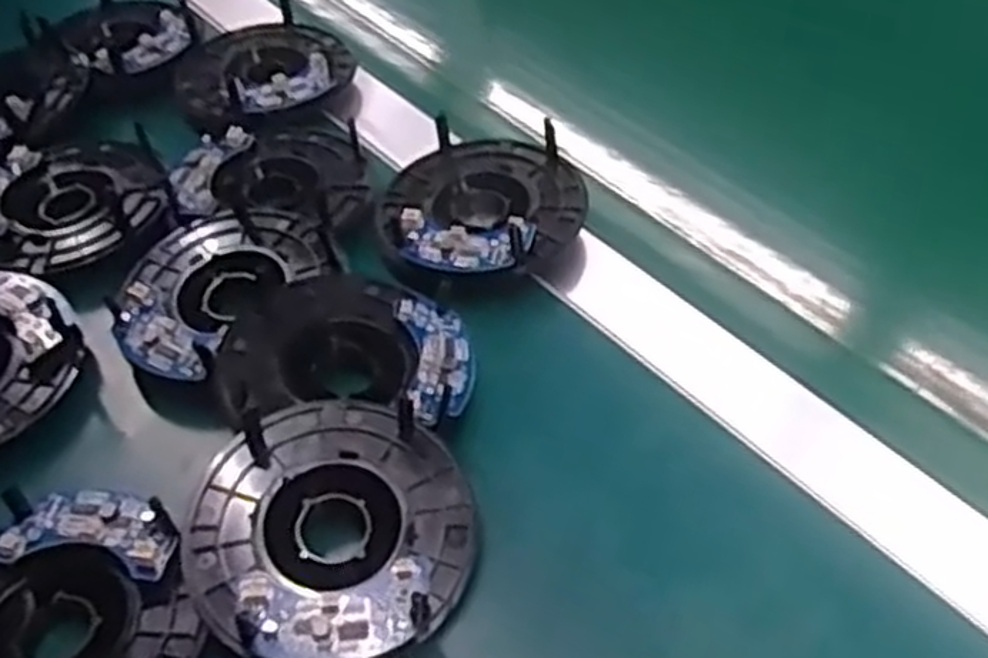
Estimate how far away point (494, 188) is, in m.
0.496
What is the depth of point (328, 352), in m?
0.411
